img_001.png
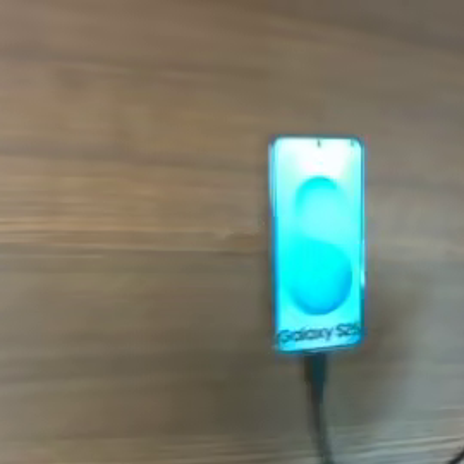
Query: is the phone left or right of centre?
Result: Right.
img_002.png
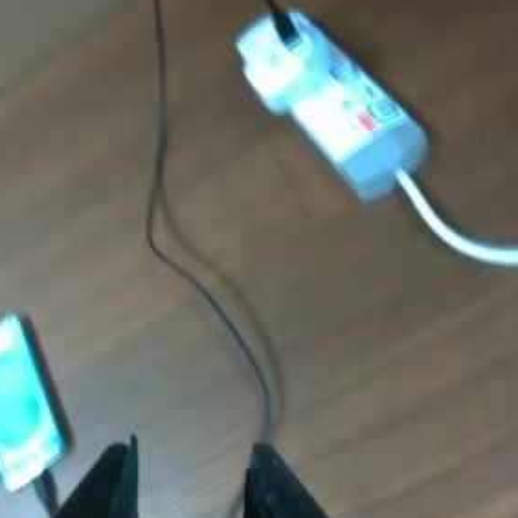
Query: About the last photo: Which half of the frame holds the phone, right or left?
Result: Left.
